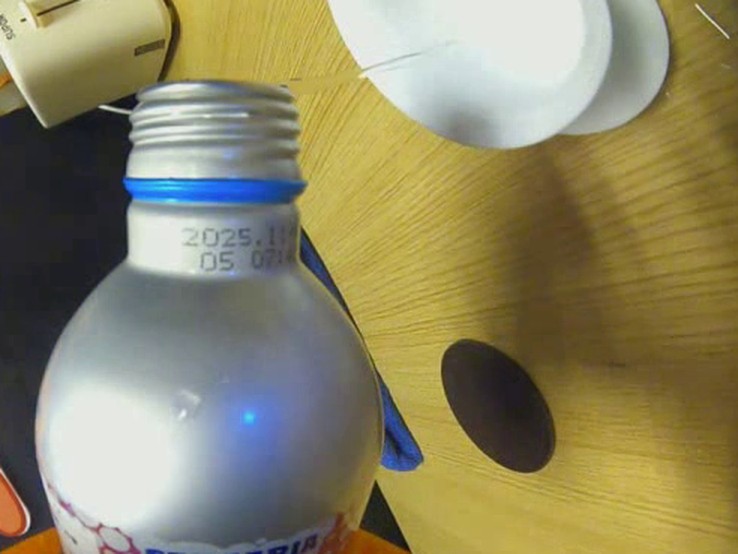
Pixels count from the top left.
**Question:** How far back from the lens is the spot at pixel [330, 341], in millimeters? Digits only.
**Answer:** 83

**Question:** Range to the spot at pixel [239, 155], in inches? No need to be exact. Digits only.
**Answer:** 3

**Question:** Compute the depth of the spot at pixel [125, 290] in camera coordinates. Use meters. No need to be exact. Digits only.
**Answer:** 0.07

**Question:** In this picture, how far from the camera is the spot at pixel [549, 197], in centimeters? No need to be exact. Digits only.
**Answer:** 20

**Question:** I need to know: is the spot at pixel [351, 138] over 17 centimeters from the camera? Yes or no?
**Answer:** Yes.

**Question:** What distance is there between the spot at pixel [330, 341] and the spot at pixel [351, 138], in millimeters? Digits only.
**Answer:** 233

